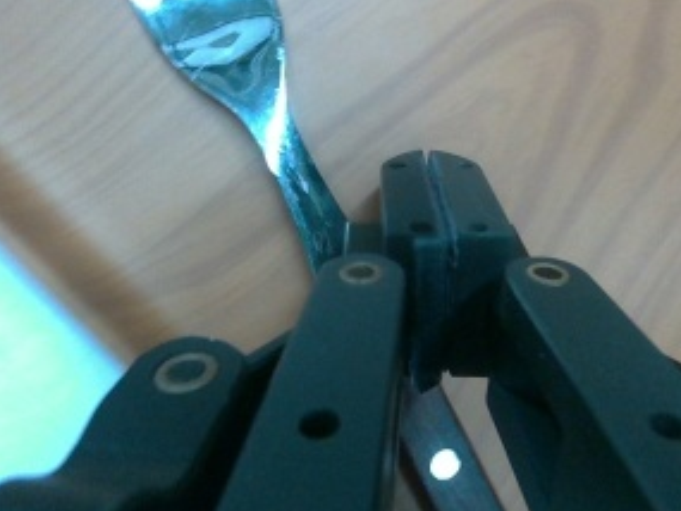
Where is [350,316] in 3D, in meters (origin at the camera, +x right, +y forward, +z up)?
(0.001, 0.070, -0.008)

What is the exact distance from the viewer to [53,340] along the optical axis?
0.100 metres

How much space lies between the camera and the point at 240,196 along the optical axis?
101 mm

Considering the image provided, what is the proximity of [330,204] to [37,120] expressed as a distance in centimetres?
5.3

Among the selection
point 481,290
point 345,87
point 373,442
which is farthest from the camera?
point 345,87

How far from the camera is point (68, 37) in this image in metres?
0.095

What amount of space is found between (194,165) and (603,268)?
0.092 meters

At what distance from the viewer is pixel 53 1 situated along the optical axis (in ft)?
0.310

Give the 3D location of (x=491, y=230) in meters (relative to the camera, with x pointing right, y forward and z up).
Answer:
(0.024, 0.081, 0.004)

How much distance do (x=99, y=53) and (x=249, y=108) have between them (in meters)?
0.027

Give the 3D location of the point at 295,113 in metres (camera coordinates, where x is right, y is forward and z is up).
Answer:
(-0.009, 0.102, 0.028)

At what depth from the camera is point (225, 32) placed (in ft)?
0.324

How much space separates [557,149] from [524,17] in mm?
30

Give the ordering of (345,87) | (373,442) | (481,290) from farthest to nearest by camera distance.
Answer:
1. (345,87)
2. (481,290)
3. (373,442)

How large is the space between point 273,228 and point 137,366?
0.043 m

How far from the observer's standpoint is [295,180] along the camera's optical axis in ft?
0.334

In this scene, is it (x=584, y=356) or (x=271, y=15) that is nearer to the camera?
(x=584, y=356)

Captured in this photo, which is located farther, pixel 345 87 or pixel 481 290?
pixel 345 87

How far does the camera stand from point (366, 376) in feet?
0.196

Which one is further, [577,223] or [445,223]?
[577,223]

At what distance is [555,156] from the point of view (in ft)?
0.367

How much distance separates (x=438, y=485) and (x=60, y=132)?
0.096 meters

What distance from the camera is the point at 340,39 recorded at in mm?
103
